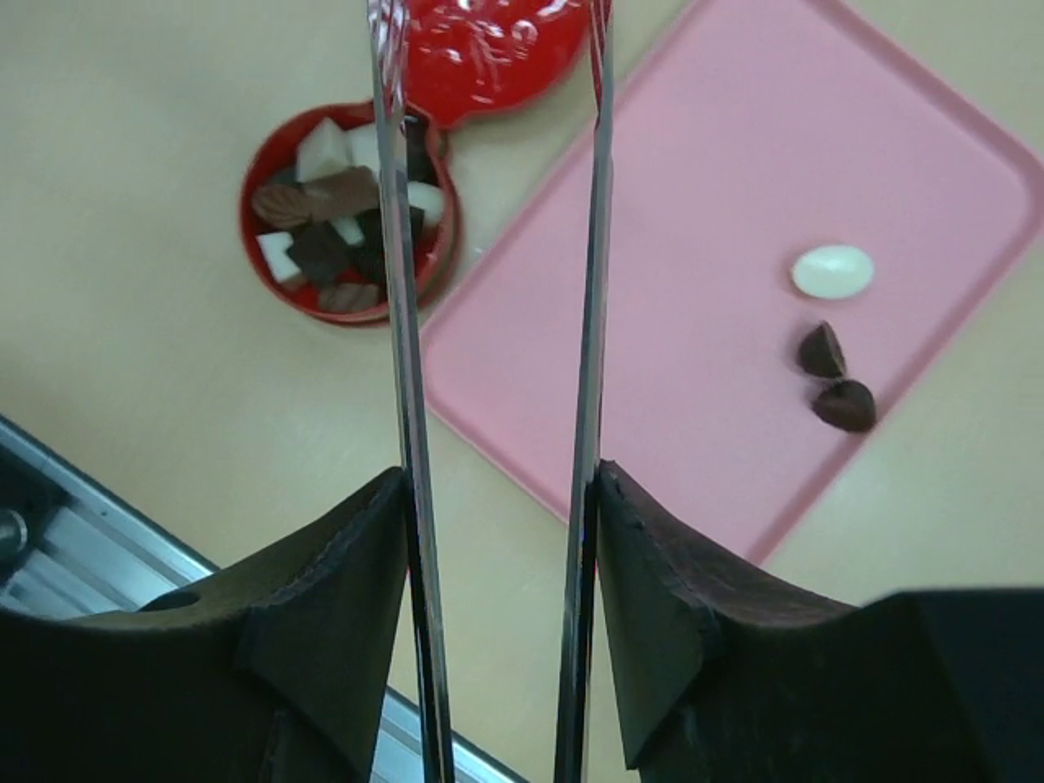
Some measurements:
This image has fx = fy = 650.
### From this photo, how wide is the dark chocolate at (845, 406)? No need to be exact. Tell me briefly.
About 30mm.

### Give me the range from the camera to the pink tray at (780, 131). No need to be exact. Tell me briefly.
Depth: 347mm.

### How far is the lid at (483, 56) from where the picture was taken? No need to be exact. Tell me briefly.
330mm or so.

